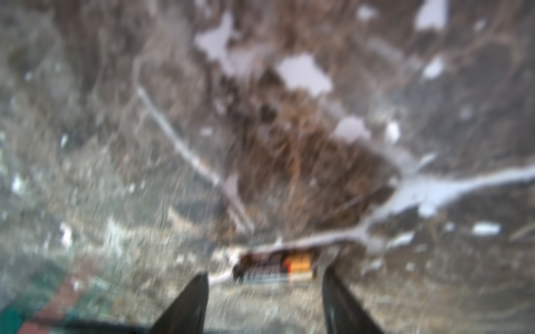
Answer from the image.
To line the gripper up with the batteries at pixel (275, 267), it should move 6 millimetres to the right and 11 millimetres up.
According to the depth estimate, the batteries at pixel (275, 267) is 88 millimetres from the camera.
